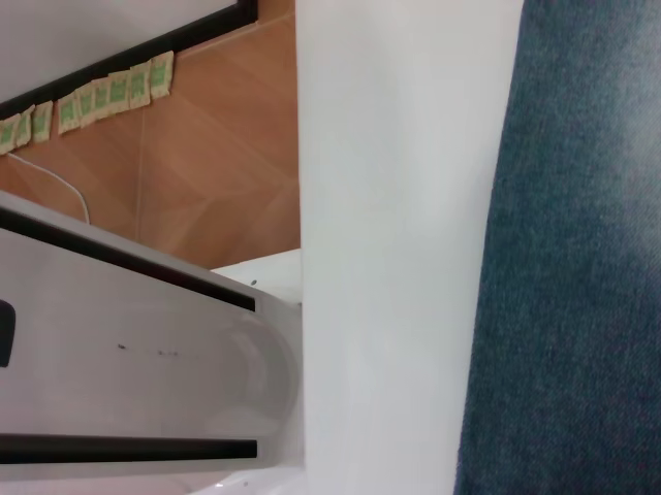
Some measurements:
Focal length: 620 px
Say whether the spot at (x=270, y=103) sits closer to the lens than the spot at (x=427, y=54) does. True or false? false
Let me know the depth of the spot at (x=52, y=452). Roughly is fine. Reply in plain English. About 0.4 meters from the camera.
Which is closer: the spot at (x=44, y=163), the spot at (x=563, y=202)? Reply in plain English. The spot at (x=563, y=202) is nearer.
